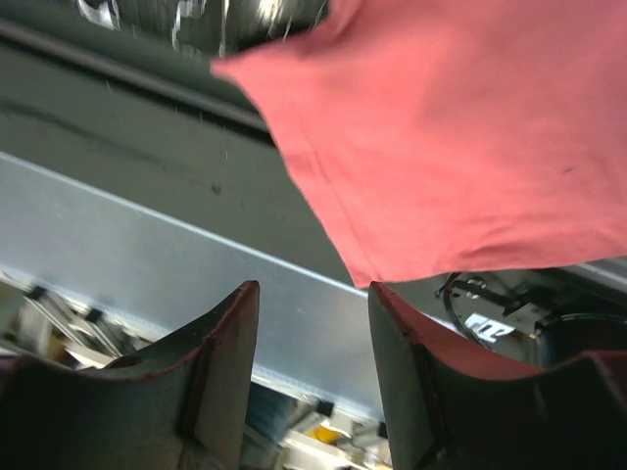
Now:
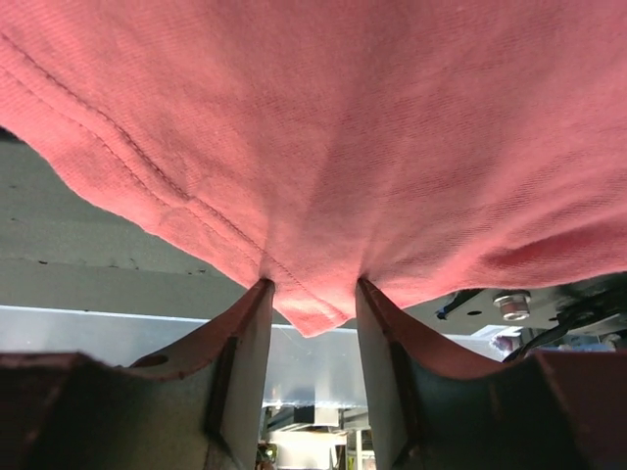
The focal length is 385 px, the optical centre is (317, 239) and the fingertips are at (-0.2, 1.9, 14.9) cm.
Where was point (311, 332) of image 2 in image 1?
[357, 286]
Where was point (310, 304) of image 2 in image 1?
[363, 263]
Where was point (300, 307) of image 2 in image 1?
[357, 265]
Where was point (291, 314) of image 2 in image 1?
[351, 268]
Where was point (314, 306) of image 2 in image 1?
[365, 266]
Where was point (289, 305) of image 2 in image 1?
[351, 261]
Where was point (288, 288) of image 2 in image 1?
[354, 250]
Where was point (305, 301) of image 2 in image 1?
[361, 260]
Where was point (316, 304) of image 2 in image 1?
[367, 264]
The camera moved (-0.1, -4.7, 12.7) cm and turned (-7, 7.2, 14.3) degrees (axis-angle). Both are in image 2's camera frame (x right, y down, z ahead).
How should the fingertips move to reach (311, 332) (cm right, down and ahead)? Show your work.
Same point in image 1: (357, 286)
Lens distortion: small
Without the rotation = (357, 286) rotated by (7, -7.2, -14.3) degrees = (313, 234)
Parallax in y = 234 - 332 = -98 px
Pixels from centre = 234 - 239 = -5 px
Depth = (focal length × move down - pixels from centre × move ahead) / parallax = (385 × (-4.7) - (-5) × 12.7) / (-98) = (-1809.5 - (-63.5)) / (-98) = -1746 / (-98) = 17.8 cm
Right of the camera = (x - centre x) × depth / focal length = (311 - 317) × 17.8 / 385 = -0.3 cm
Down from the camera = (y - centre y) × depth / focal length = (332 - 239) × 17.8 / 385 = 4.3 cm
From the fingertips = (right, down, depth) - fingertips = (-0.3, 4.3, 17.8) - (-0.2, 1.9, 14.9) = (-0.1, 2.4, 2.9) cm
Between the fingers? no
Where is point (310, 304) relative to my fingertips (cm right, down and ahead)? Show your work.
Same point in image 1: (363, 263)
Lens distortion: small
Without the rotation = (363, 263) rotated by (7, -7.2, -14.3) degrees = (313, 210)
Parallax in y = 210 - 304 = -94 px
Pixels from centre = 210 - 239 = -29 px
Depth = (focal length × move down - pixels from centre × move ahead) / parallax = (385 × (-4.7) - (-29) × 12.7) / (-94) = (-1809.5 - (-368.3)) / (-94) = -1441.2 / (-94) = 15.3 cm
Right of the camera = (x - centre x) × depth / focal length = (310 - 317) × 15.3 / 385 = -0.3 cm
Down from the camera = (y - centre y) × depth / focal length = (304 - 239) × 15.3 / 385 = 2.6 cm
From the fingertips = (right, down, depth) - fingertips = (-0.3, 2.6, 15.3) - (-0.2, 1.9, 14.9) = (-0.1, 0.7, 0.4) cm
Between the fingers? yes
